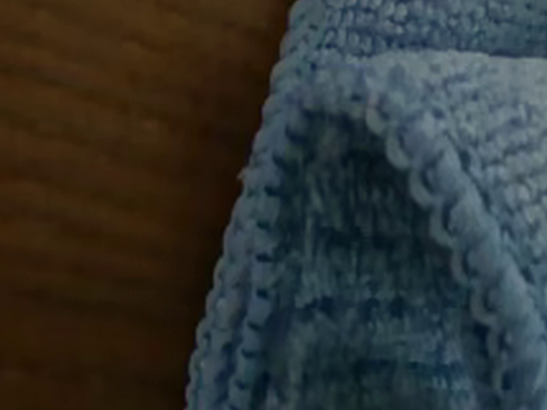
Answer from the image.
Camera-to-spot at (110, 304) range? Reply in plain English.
7.8 centimetres.
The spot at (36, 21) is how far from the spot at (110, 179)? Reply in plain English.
Roughly 1.4 centimetres in a straight line.
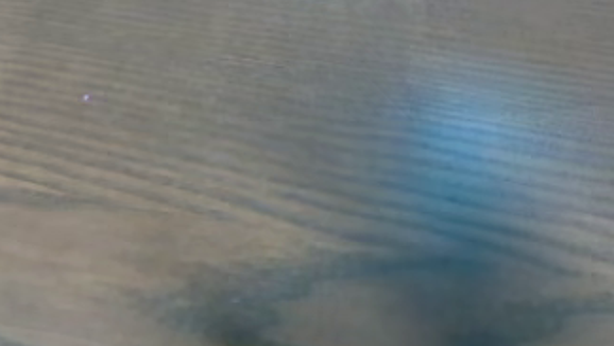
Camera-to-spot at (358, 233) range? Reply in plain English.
24.2 centimetres.
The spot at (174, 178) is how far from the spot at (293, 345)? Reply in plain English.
Roughly 8.5 centimetres in a straight line.
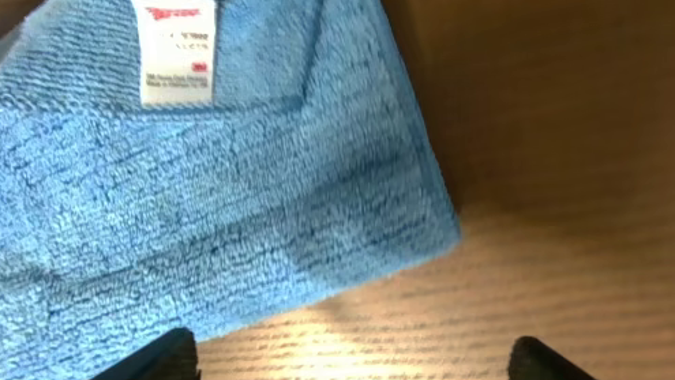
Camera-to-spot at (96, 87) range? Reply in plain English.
12.3 centimetres.
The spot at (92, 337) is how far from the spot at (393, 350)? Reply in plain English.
Roughly 10.7 centimetres in a straight line.
